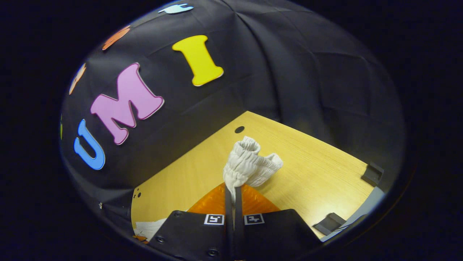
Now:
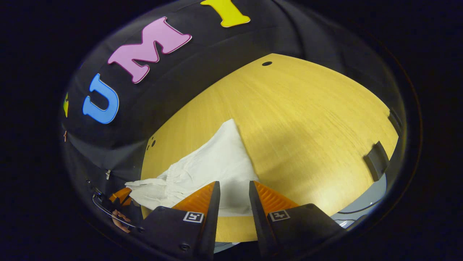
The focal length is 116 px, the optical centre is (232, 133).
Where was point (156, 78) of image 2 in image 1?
[135, 143]
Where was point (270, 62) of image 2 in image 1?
[243, 127]
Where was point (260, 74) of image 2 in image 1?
[229, 145]
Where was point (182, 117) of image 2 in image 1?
[162, 181]
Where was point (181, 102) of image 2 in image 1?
[161, 165]
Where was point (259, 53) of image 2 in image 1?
[234, 112]
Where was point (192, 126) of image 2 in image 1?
[171, 194]
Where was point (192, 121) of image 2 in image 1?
[171, 189]
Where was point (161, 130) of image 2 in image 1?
[145, 186]
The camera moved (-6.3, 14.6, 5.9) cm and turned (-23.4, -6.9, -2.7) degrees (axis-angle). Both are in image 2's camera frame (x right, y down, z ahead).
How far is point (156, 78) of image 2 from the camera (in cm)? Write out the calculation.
In image 1: (135, 143)
Lens distortion: too large to triangulate
Estimated depth ~ 43.4 cm
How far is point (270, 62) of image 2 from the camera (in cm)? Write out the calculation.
In image 1: (243, 127)
Lens distortion: too large to triangulate
Estimated depth ~ 47.0 cm
